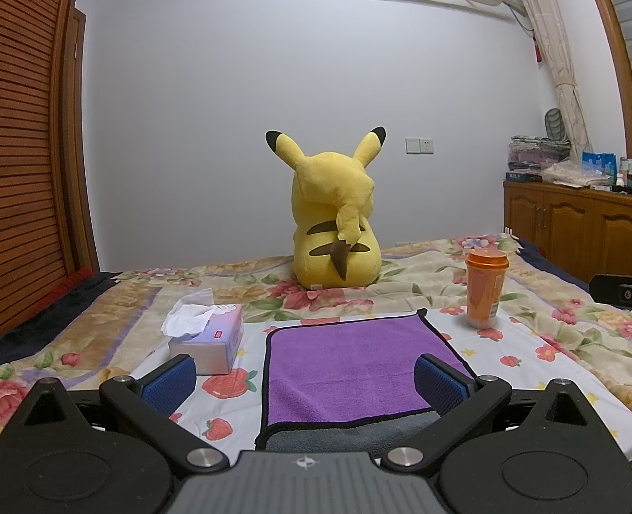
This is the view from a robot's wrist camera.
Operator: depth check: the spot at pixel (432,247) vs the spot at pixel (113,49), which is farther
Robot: The spot at pixel (113,49)
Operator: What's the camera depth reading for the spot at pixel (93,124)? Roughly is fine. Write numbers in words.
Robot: One hundred sixty centimetres
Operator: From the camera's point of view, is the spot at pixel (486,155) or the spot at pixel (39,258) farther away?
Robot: The spot at pixel (486,155)
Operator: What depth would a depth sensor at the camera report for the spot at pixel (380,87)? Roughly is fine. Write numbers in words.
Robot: One hundred seventy-three centimetres
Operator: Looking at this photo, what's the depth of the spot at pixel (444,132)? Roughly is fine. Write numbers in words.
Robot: One hundred eighty-one centimetres
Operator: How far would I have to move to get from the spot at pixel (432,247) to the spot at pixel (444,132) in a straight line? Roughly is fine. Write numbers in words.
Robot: One hundred four centimetres
